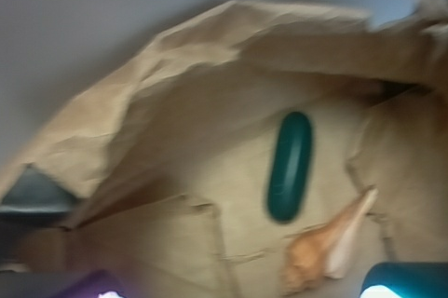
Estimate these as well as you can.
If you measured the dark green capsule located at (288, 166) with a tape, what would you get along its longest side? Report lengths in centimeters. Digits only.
7.4
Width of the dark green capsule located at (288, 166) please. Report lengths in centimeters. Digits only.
2.4
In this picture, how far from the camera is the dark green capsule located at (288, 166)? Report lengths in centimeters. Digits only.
19.3
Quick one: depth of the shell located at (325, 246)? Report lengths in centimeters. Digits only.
18.2
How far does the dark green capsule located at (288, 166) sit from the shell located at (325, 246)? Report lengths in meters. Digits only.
0.054
